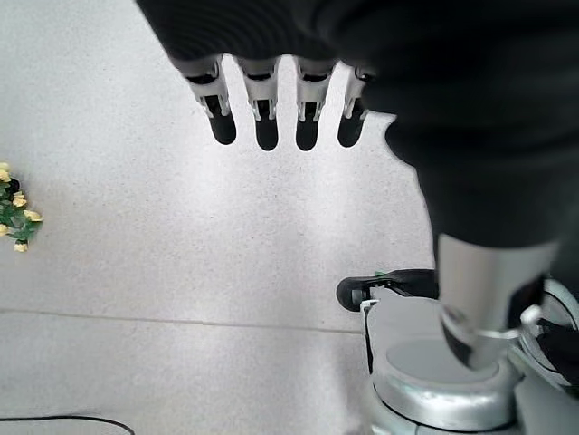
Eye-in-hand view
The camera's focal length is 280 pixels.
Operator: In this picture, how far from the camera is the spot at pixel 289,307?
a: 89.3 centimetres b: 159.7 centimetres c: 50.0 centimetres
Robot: c
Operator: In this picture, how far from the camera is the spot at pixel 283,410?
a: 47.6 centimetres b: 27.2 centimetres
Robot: a
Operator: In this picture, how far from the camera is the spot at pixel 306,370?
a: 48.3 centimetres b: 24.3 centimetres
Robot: a
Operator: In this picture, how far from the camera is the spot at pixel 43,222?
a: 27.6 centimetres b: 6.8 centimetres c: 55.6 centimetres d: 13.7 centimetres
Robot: c
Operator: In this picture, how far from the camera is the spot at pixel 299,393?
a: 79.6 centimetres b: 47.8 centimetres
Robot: b
